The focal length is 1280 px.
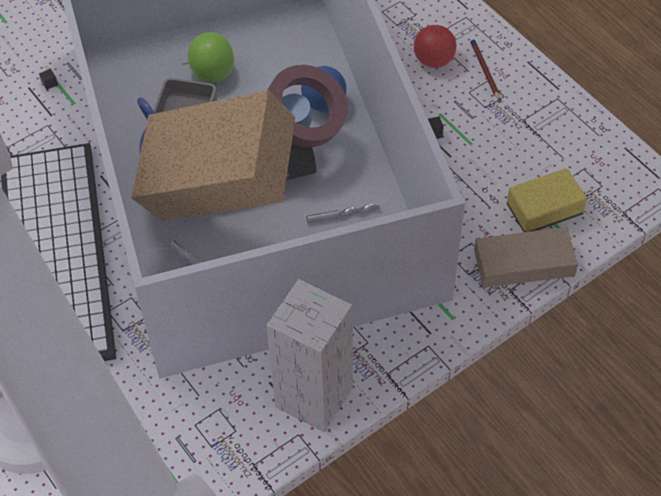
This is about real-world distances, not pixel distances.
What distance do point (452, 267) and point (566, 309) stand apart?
3.470 ft

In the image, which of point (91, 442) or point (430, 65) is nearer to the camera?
point (91, 442)

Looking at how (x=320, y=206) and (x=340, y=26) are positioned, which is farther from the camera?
(x=340, y=26)

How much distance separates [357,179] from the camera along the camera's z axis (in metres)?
1.813

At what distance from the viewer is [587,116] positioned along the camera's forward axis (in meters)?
1.875

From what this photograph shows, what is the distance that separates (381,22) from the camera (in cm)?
168.6

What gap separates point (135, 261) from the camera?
58.28 inches

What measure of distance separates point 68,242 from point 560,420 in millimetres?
1152

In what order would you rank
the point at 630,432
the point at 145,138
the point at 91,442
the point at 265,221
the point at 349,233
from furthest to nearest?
1. the point at 630,432
2. the point at 265,221
3. the point at 145,138
4. the point at 349,233
5. the point at 91,442

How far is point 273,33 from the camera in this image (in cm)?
197.3

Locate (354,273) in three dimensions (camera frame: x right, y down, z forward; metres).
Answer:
(0.030, 0.031, 1.575)

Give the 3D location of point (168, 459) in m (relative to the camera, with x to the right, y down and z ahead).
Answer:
(-0.200, 0.261, 1.580)

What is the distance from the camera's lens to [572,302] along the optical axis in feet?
8.668

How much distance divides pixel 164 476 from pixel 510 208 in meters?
0.935

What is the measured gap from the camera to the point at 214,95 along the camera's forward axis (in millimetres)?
1868

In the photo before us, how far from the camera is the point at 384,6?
2006mm

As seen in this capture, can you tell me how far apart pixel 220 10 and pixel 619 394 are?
44.46 inches
